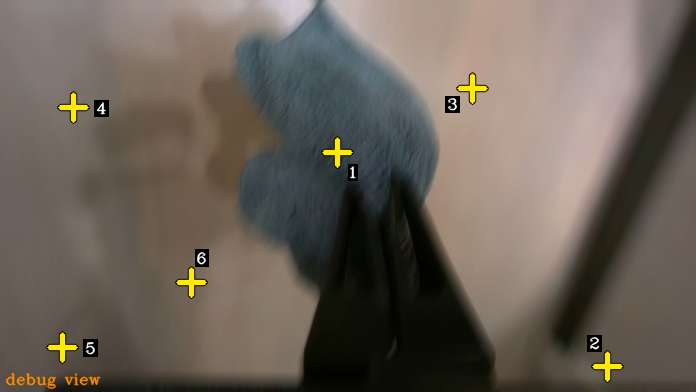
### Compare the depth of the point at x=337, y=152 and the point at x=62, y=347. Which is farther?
the point at x=62, y=347

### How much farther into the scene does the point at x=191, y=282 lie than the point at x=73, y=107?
roughly 9.9 cm

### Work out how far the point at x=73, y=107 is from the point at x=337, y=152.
roughly 25.5 cm

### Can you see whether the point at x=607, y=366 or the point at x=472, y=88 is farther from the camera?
the point at x=607, y=366

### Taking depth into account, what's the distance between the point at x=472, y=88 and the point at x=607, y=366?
roughly 49.7 cm

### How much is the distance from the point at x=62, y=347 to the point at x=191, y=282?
roughly 13.3 cm

